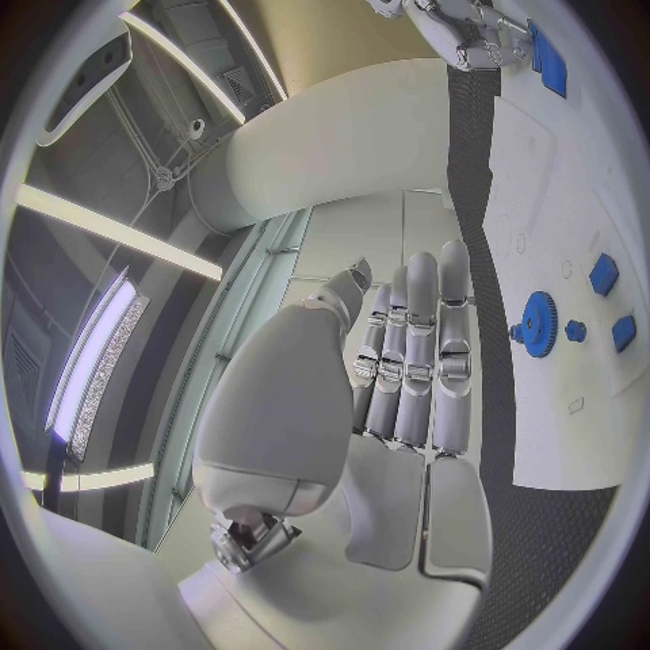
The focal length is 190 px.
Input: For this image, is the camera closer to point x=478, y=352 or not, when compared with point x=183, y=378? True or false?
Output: True.
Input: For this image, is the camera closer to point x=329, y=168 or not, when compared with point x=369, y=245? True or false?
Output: True.
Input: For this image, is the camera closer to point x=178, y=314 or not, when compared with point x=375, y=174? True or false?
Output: False.
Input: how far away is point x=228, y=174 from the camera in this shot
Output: 124.6 centimeters.
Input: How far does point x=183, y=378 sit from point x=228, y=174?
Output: 141.7 centimeters.
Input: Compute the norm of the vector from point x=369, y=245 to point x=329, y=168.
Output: 54.3 centimeters.
